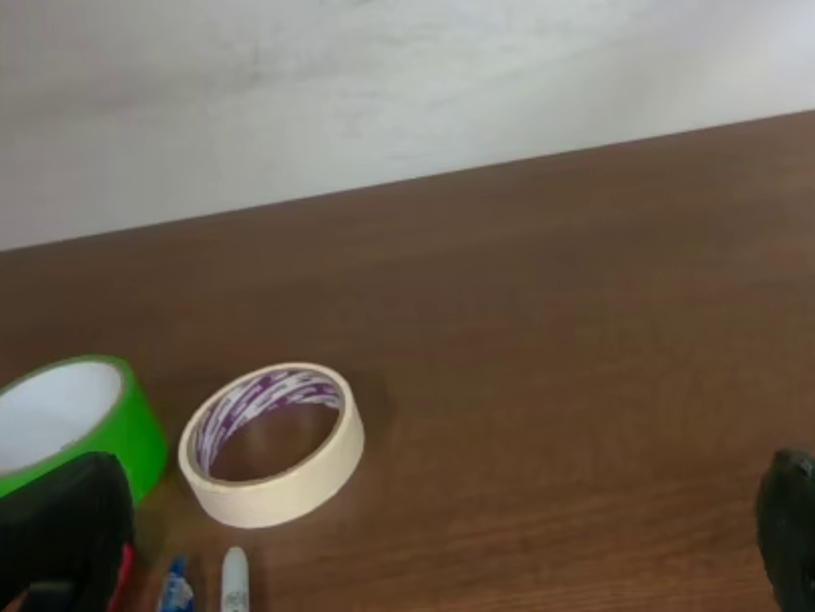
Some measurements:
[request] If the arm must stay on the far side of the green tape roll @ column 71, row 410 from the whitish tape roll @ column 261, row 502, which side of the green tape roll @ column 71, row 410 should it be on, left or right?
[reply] left
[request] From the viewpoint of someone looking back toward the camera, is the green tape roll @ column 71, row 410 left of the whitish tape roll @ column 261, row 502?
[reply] no
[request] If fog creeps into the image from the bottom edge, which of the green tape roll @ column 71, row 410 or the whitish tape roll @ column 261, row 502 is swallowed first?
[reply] the whitish tape roll
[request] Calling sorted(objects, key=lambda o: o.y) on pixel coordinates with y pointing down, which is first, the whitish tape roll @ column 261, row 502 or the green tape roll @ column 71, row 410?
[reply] the green tape roll
